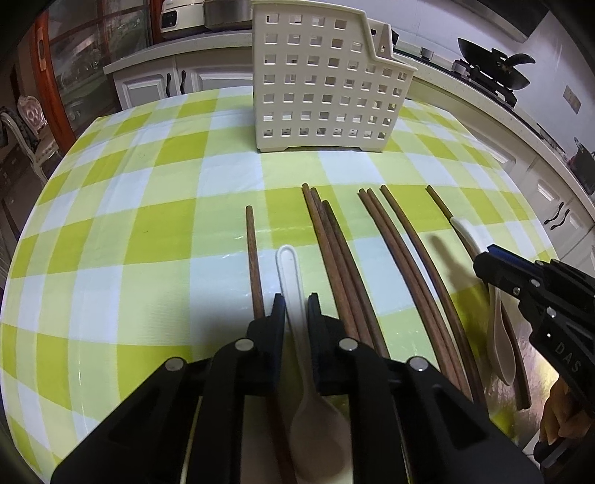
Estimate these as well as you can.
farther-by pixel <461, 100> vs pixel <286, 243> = 20.2 cm
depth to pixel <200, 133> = 23.0 cm
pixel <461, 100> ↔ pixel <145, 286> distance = 66.2 cm
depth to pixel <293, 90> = 16.0 cm
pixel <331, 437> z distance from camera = 9.0 cm
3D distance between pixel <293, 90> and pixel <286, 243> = 12.8 cm
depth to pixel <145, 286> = 12.9 cm
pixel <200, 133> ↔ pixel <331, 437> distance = 30.3 cm
